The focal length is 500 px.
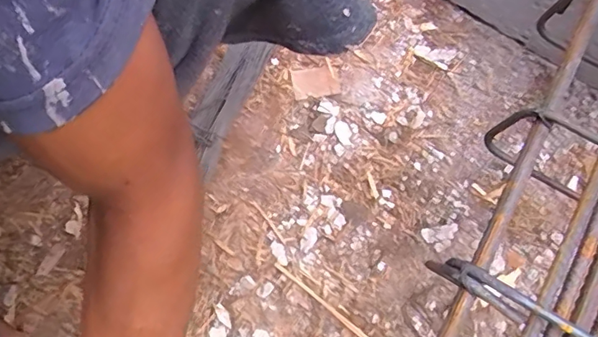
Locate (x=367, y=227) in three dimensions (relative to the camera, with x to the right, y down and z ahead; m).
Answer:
(0.079, 0.067, 0.591)

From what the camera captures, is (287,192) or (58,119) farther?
(287,192)

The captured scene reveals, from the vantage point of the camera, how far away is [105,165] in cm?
22.1

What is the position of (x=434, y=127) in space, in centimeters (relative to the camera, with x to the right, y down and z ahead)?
(16.6, -5.2, 61.5)

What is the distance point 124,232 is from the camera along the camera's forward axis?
25.4 cm

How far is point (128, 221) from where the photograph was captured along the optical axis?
250 millimetres

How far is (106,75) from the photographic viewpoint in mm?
194

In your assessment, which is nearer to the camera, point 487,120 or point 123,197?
point 123,197

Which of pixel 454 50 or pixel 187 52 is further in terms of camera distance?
pixel 454 50

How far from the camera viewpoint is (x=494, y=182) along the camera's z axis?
605 mm

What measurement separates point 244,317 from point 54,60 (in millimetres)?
435

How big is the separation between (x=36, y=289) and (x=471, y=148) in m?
0.53

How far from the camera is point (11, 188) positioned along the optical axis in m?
0.59

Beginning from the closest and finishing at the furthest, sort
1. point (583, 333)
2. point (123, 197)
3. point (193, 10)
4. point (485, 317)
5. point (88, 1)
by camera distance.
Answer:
point (88, 1), point (193, 10), point (123, 197), point (583, 333), point (485, 317)

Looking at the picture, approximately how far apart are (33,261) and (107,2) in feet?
1.58

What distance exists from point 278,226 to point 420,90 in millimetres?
244

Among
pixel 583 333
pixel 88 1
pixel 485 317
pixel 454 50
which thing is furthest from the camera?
pixel 454 50

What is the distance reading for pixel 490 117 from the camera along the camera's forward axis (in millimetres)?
615

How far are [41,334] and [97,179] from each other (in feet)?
1.35

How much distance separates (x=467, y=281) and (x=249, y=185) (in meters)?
0.29

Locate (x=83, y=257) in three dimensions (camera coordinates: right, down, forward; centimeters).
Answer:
(-24.8, 10.1, 57.8)

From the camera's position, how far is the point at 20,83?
0.18 meters

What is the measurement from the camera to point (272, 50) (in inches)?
24.91
